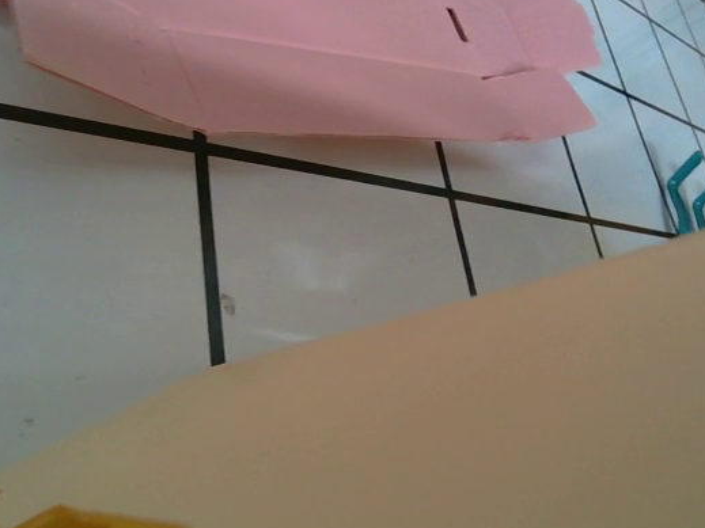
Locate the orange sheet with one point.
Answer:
(470, 433)

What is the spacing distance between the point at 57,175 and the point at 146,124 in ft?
0.09

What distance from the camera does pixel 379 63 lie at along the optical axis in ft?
0.65

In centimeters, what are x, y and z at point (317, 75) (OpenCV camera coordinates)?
(-1.2, -6.2, 17.4)

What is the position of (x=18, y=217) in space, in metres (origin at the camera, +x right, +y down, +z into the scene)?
(-0.071, -0.010, 0.110)

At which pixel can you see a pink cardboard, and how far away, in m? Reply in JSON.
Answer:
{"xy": [334, 25], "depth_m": 0.192}

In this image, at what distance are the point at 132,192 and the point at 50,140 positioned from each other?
21 millimetres

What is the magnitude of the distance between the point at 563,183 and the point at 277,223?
16.7 cm

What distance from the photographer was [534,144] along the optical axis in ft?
0.85

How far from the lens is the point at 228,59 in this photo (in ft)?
0.51

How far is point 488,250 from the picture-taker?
0.684 ft

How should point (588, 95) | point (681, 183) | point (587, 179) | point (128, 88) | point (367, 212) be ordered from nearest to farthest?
point (128, 88) → point (367, 212) → point (587, 179) → point (588, 95) → point (681, 183)

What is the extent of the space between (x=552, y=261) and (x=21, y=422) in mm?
203

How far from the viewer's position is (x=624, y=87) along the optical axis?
358 millimetres

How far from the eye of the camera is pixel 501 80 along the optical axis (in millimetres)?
244

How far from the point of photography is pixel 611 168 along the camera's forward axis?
0.30 meters

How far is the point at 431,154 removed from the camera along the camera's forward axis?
20.6cm

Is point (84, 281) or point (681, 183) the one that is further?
point (681, 183)

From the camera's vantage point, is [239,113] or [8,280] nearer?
[8,280]
